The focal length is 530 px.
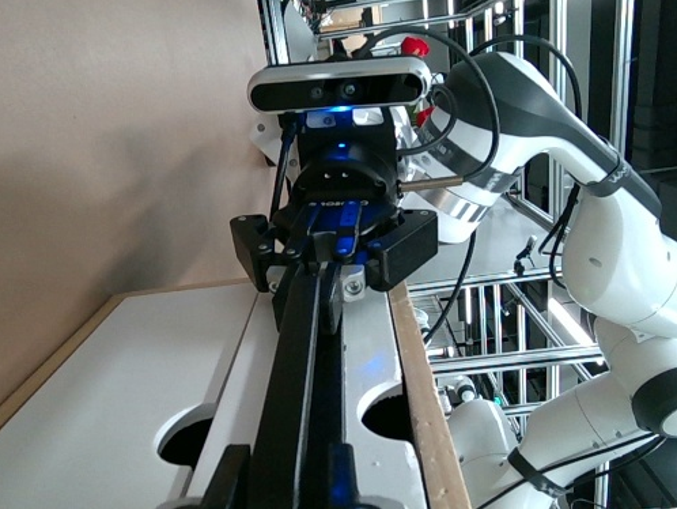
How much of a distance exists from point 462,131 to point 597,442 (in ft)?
1.486

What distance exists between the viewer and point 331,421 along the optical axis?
185 mm

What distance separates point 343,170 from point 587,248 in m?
0.315

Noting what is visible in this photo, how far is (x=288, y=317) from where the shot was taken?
20.3cm

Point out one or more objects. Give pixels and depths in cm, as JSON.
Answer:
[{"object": "white panel", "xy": [157, 407], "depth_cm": 23.8}]

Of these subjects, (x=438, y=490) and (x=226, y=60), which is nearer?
(x=438, y=490)

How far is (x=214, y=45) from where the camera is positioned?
810 mm

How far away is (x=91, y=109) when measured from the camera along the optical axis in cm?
38.9

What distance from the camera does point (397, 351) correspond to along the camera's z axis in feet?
0.804

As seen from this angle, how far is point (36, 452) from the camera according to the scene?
0.714 ft

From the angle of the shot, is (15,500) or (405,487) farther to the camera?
(15,500)

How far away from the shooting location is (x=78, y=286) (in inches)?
13.24

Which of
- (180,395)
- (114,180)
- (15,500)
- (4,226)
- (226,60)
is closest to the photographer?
(15,500)

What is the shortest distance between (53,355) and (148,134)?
0.857 feet

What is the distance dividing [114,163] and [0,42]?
5.24 inches

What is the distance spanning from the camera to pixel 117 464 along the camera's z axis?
0.205m

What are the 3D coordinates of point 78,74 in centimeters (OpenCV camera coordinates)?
(-18.7, -12.9, 37.5)

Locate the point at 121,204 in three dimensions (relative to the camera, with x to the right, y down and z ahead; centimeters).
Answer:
(-17.3, -3.9, 41.7)
